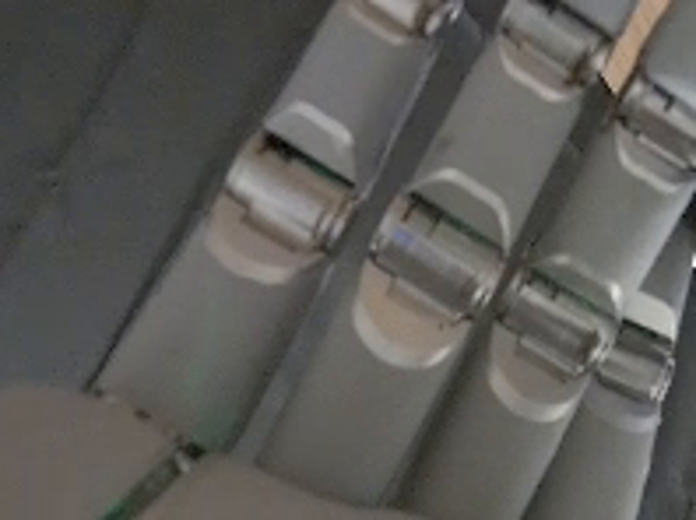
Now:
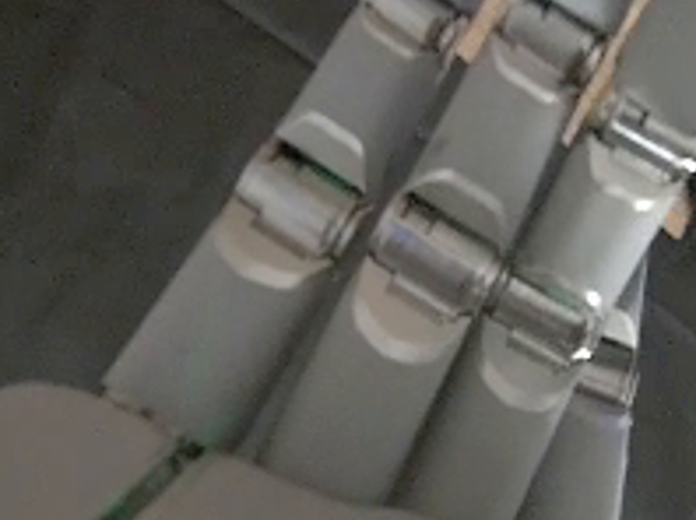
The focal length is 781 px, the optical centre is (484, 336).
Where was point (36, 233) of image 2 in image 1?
out of view
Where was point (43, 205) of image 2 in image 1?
out of view
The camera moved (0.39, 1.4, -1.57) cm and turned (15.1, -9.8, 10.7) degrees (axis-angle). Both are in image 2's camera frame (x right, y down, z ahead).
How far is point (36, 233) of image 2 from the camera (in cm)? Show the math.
In image 1: out of view, so can't triangulate
Estimated depth ≈ 52.7 cm
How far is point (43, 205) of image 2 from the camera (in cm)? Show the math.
In image 1: out of view, so can't triangulate
Estimated depth ≈ 52.9 cm
